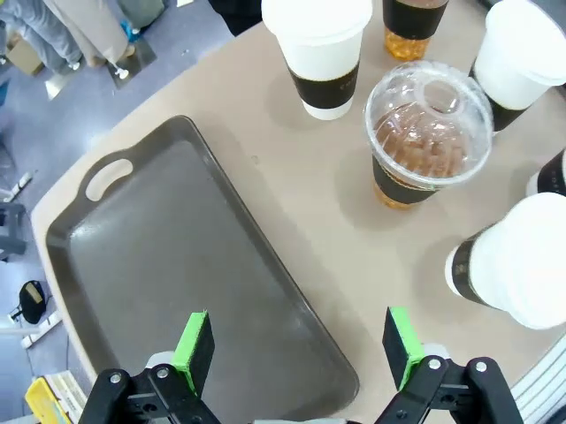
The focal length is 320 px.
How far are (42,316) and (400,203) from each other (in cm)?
193.0

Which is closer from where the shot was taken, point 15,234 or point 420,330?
point 420,330

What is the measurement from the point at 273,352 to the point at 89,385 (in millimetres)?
1540

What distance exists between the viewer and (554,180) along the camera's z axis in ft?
0.79

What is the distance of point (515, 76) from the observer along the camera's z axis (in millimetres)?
197

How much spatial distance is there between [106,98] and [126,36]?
376 mm

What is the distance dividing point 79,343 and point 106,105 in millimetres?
1593

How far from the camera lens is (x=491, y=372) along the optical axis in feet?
0.26

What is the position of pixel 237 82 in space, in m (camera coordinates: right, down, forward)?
(-0.060, -0.180, 0.401)

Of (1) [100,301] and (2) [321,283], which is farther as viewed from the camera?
(1) [100,301]

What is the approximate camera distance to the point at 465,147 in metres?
0.17

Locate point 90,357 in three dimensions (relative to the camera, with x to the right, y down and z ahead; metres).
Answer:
(-0.252, 0.185, 0.340)

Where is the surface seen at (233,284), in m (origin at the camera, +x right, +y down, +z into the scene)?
(-0.054, 0.076, 0.349)

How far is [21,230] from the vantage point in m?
1.56

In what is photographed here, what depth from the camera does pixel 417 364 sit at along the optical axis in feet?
0.31

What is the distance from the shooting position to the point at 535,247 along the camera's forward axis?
0.15 meters

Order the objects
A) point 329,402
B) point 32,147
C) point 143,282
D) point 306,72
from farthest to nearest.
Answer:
point 32,147, point 143,282, point 329,402, point 306,72

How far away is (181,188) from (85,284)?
0.20m

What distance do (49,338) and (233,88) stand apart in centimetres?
181.1

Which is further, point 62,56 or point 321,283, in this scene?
point 62,56

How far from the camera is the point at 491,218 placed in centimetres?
31.0

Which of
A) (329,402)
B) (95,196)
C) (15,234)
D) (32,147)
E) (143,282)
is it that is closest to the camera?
(329,402)

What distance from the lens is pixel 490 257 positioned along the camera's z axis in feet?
0.60
